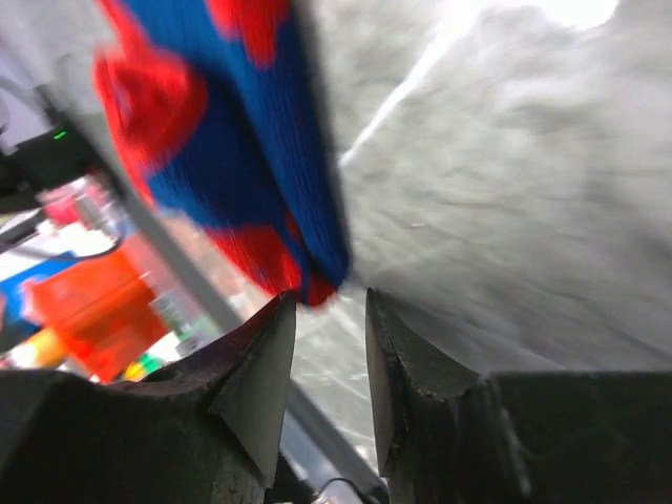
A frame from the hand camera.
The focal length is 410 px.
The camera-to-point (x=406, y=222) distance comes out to 0.11 metres.
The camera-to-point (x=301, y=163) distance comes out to 0.12 metres.
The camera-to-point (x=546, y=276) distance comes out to 0.09 metres.
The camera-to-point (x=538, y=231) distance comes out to 0.08 metres.
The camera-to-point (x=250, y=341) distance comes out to 0.10 metres.
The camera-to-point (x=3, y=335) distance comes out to 2.14 metres.
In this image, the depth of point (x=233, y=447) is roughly 0.08 metres.
